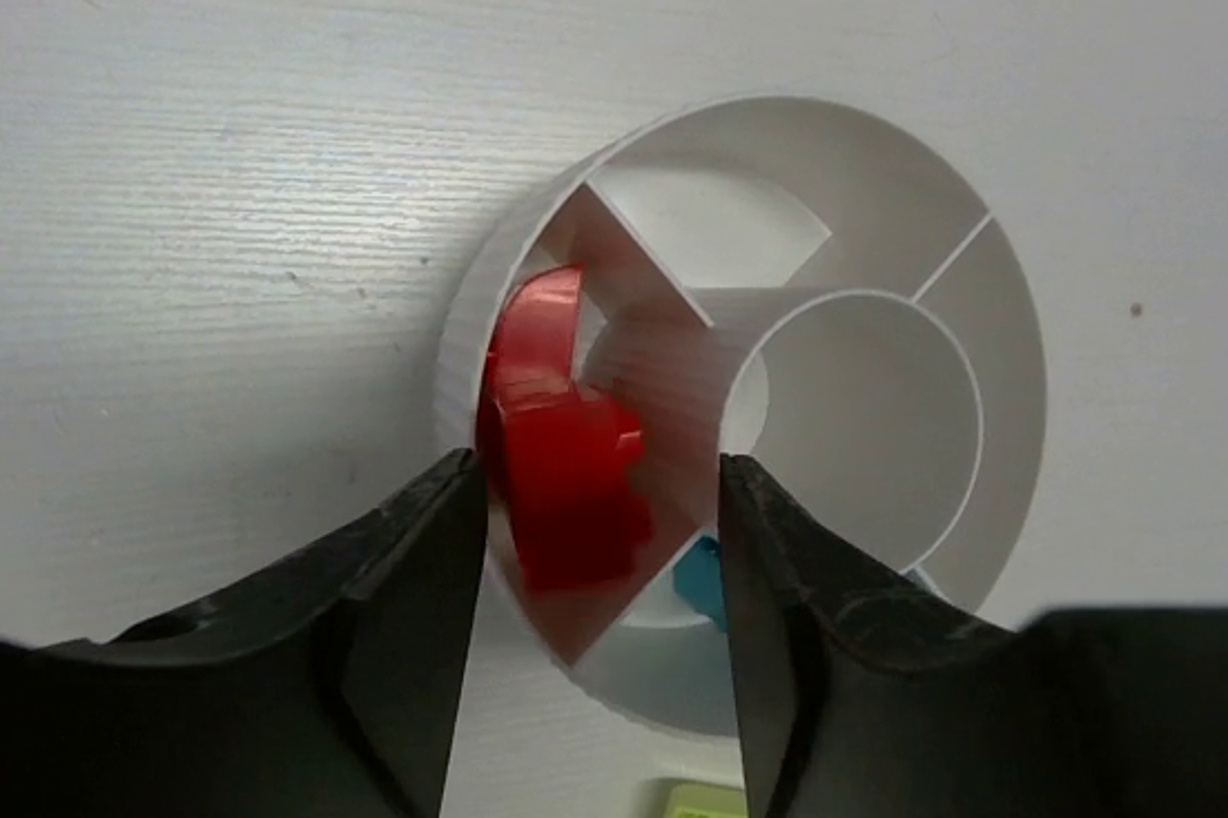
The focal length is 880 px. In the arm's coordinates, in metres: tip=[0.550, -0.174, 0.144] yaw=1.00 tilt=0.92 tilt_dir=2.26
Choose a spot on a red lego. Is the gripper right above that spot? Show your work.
Red lego: at (564, 440)
Where the gripper would land: (554, 454)
Gap right in the picture: about 0.003 m
Gap up in the picture: about 0.003 m
Picture right, in the arm's axes = (cos(yaw), sin(yaw)) = (cos(1.00), sin(1.00)) = (0.540, 0.841)
Picture up, in the arm's axes = (-sin(yaw), cos(yaw)) = (-0.841, 0.540)
Move = gap right * picture right + gap up * picture up = 0.003 * (0.540, 0.841) + 0.003 * (-0.841, 0.540) = (-0.001, 0.004) m
Target = tip + move = (0.550, -0.174) + (-0.001, 0.004) = (0.549, -0.170) m
Distance to move = sqrt((-0.001)^2 + 0.004^2) = 0.004 m
Lined up (within 0.02 m)? 0.004 < 0.02, so yes
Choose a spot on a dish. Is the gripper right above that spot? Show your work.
Dish: at (1006, 344)
Where the gripper would land: (554, 454)
Gap right in the picture: about 0.124 m
Gap up in the picture: about 0.022 m
Picture right, in the arm's axes = (cos(yaw), sin(yaw)) = (cos(1.00), sin(1.00)) = (0.540, 0.841)
Picture up, in the arm's axes = (-sin(yaw), cos(yaw)) = (-0.841, 0.540)
Move = gap right * picture right + gap up * picture up = 0.124 * (0.540, 0.841) + 0.022 * (-0.841, 0.540) = (0.048, 0.116) m
Target = tip + move = (0.550, -0.174) + (0.048, 0.116) = (0.598, -0.058) m
Distance to move = sqrt(0.048^2 + 0.116^2) = 0.126 m
Lined up (within 0.02 m)? 0.126 >= 0.02, so no
